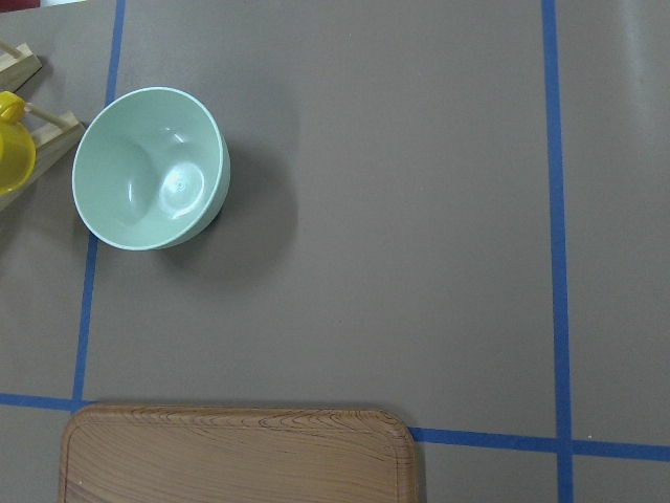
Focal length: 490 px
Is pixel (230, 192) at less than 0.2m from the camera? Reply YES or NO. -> NO
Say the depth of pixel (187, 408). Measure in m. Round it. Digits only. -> 0.40
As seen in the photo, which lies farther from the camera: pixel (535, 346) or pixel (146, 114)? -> pixel (146, 114)
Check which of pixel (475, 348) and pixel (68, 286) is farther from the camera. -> pixel (68, 286)
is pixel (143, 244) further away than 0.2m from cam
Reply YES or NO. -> YES
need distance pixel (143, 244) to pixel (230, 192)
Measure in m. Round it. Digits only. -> 0.09
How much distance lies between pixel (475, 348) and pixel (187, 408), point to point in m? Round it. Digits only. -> 0.24
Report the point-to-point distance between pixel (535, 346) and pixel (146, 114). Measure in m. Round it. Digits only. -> 0.37
